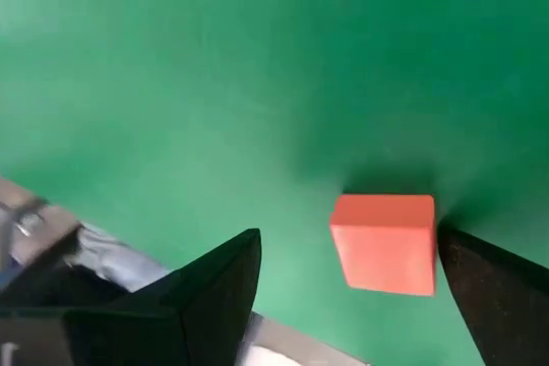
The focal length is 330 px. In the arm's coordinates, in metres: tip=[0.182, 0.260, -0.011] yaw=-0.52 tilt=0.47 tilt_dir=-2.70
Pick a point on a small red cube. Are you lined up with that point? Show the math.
Small red cube: at (384, 244)
Where the gripper would land: (351, 239)
Error right in the image: about 0.010 m
Error up in the image: about 0.007 m
Image right, in the arm's axes = (cos(yaw), sin(yaw)) = (cos(-0.52), sin(-0.52)) = (0.868, -0.497)
Image up, in the arm's axes = (-sin(yaw), cos(yaw)) = (0.497, 0.868)
Move = error right * image right + error up * image up = 0.010 * (0.868, -0.497) + 0.007 * (0.497, 0.868) = (0.012, 0.001) m
New position = tip + move = (0.182, 0.260) + (0.012, 0.001) = (0.194, 0.261) m
Distance to move = sqrt(0.012^2 + 0.001^2) = 0.012 m
Lined up (within 0.02 m)? 0.012 < 0.02, so yes
